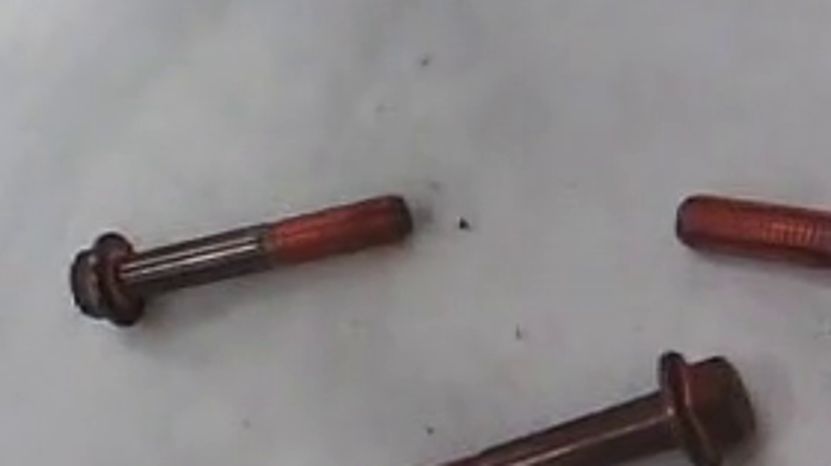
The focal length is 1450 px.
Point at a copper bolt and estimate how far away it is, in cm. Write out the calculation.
Pixel: (117, 277)
Opposite edges: (72, 285), (398, 242)
Span in the image = √((398 − 72)² + (285 − 242)²) = 329 px
True span ≈ 6.9 cm
Depth = focal length × true span ÷ span in the image = 1450 × 6.9 ÷ 329 = 30.4 cm
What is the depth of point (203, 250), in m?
0.293
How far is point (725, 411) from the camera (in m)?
0.224
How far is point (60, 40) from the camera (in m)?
0.357
